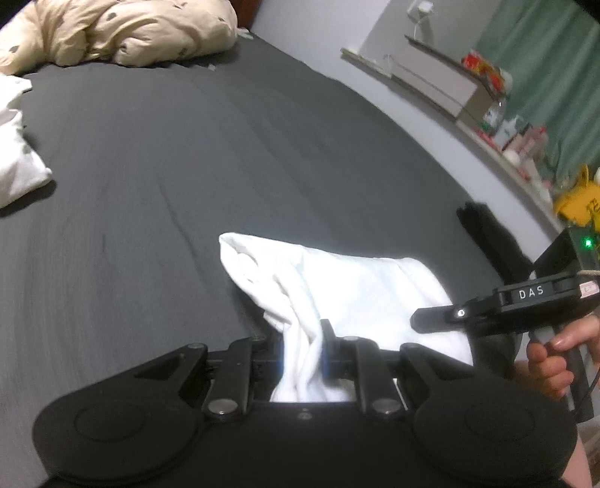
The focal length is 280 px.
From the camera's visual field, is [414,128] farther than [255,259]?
Yes

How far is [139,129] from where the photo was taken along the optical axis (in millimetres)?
269

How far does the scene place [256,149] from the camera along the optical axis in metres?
0.341

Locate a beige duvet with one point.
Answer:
[124, 29]

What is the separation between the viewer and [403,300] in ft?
0.671

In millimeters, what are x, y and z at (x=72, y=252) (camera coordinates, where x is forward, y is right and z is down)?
(148, -168, -4)

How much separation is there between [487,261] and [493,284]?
68 mm

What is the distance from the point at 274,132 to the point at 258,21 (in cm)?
162.2

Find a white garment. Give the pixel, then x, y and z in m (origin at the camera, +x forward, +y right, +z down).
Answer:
[337, 289], at (0.184, 0.021, 0.021)

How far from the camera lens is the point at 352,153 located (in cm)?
47.3

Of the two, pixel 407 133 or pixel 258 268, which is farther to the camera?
pixel 407 133

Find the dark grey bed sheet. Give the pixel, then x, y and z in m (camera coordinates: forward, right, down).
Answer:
[187, 150], at (0.280, -0.135, -0.122)

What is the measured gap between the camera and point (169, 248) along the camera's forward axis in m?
0.191

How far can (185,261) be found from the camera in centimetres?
19.2

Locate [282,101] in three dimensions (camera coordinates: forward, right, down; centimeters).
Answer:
(52.2, -4.9, -33.2)

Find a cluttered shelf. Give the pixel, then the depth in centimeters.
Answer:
(498, 124), 79.6 centimeters

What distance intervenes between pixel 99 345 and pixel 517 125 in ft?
4.124

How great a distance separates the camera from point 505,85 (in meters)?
0.780

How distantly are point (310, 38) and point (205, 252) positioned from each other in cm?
129.9

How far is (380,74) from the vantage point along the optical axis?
2.626 ft

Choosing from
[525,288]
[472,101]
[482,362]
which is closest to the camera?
[525,288]
